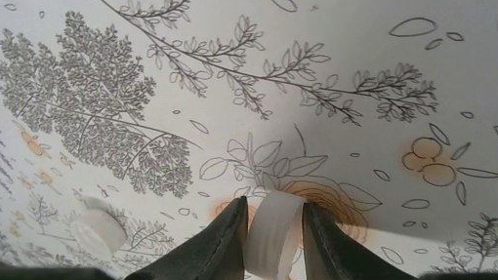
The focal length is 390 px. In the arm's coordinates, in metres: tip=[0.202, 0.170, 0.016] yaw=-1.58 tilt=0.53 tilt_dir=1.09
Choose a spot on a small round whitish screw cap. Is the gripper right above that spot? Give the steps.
Small round whitish screw cap: at (96, 230)
Spot straight below the gripper: (274, 207)
Offset right in the image: about -0.111 m
Offset up in the image: about -0.061 m
Image right, in the arm's axes = (cos(yaw), sin(yaw)) = (cos(-1.58), sin(-1.58)) = (-0.009, -1.000)
Image up, in the arm's axes = (-sin(yaw), cos(yaw)) = (1.000, -0.009)
Move = offset right * image right + offset up * image up = -0.111 * (-0.009, -1.000) + (-0.061) * (1.000, -0.009) = (-0.060, 0.112) m
New position = tip + move = (0.202, 0.170) + (-0.060, 0.112) = (0.142, 0.282) m
Distance to move = sqrt((-0.060)^2 + 0.112^2) = 0.127 m
Lined up (within 0.02 m)? 0.127 >= 0.02, so no
